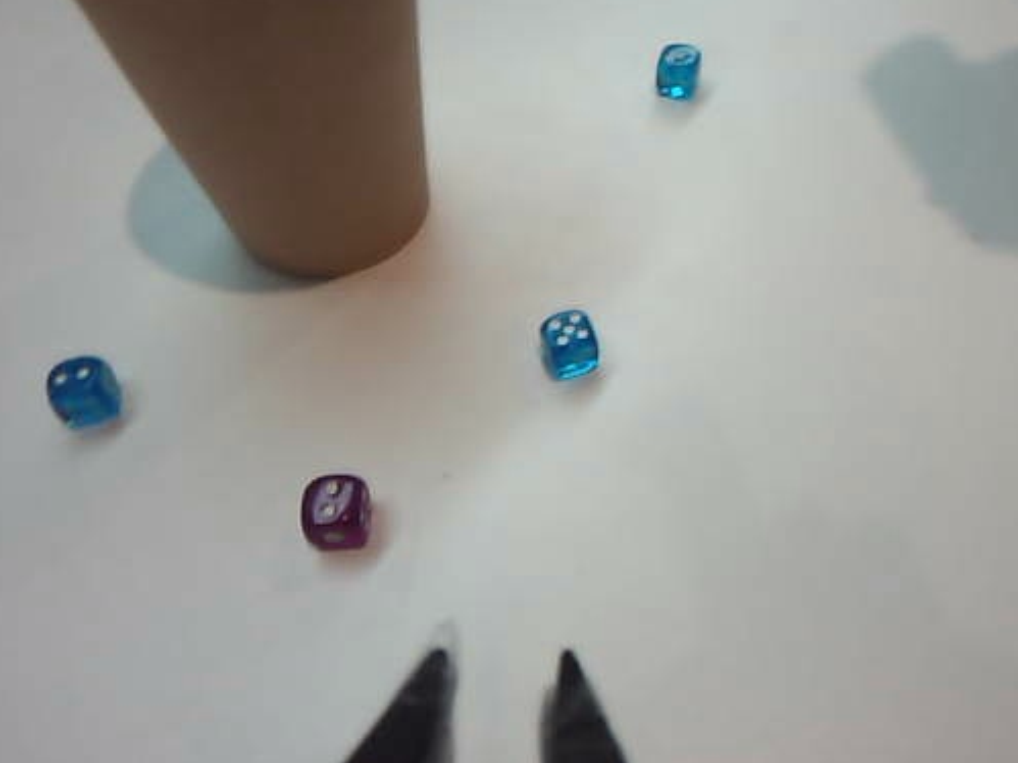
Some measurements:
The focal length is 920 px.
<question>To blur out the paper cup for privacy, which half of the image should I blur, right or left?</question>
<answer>left</answer>
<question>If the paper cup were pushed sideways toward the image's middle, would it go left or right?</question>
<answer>right</answer>
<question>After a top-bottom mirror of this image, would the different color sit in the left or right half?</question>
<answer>left</answer>
